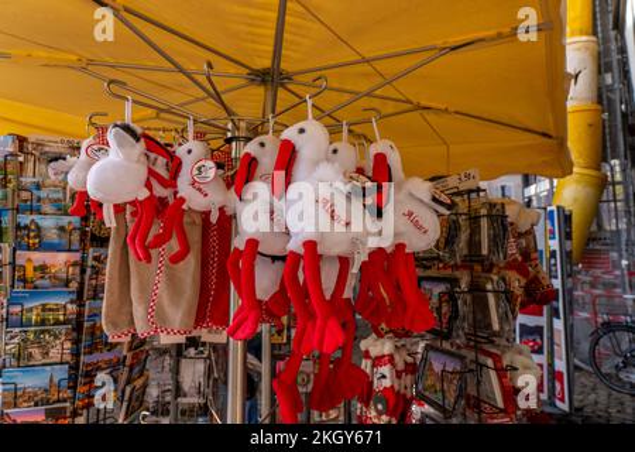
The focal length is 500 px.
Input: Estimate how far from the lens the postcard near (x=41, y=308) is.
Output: 1.003m from the camera.
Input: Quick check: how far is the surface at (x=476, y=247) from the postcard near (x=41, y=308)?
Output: Roughly 0.997m.
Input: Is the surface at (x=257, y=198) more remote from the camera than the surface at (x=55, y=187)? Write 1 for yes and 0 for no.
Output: 0
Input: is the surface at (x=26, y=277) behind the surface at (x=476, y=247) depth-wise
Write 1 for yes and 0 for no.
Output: 0
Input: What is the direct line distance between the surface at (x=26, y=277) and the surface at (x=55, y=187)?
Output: My estimate is 0.191m.
